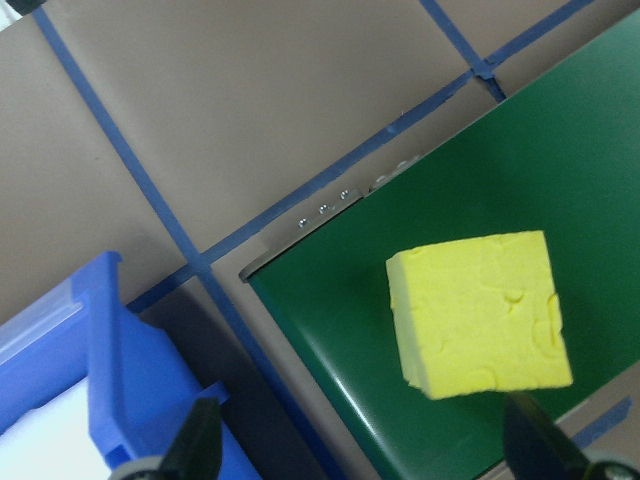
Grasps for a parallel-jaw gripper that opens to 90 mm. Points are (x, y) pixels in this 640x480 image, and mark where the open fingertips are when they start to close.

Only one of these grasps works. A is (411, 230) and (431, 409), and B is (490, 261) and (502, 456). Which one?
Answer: A

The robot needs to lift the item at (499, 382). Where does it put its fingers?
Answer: [[436, 227], [510, 403]]

